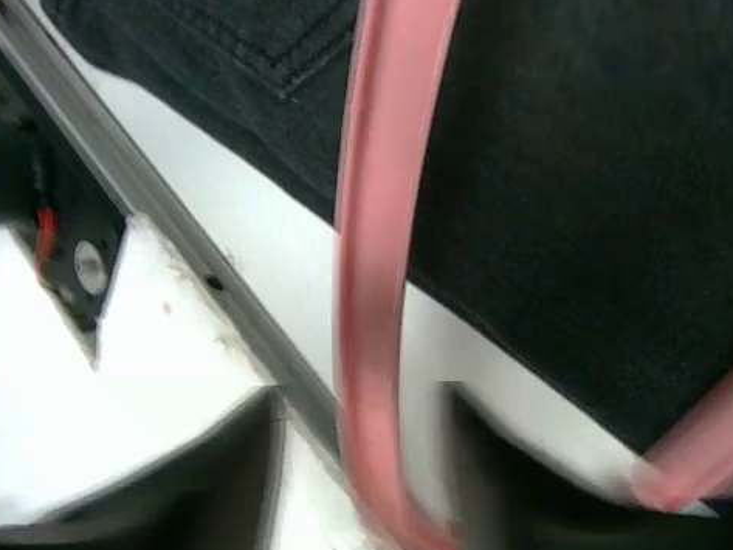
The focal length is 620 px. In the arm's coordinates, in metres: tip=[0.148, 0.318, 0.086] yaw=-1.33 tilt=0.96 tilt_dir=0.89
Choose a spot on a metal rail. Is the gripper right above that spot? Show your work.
Metal rail: at (120, 158)
Where the gripper would land: (487, 354)
Error right in the picture ≈ -0.215 m
Error up in the picture ≈ 0.075 m
Picture right, in the arm's axes = (cos(yaw), sin(yaw)) = (cos(-1.33), sin(-1.33)) = (0.238, -0.971)
Picture up, in the arm's axes = (-sin(yaw), cos(yaw)) = (0.971, 0.238)
Move = error right × picture right + error up × picture up = -0.215 × (0.238, -0.971) + 0.075 × (0.971, 0.238) = (0.022, 0.227) m
New position = tip + move = (0.148, 0.318) + (0.022, 0.227) = (0.170, 0.545) m
Length of the move = √(0.022² + 0.227²) = 0.228 m
Lined up (within 0.02 m)? 0.228 ≥ 0.02, so no
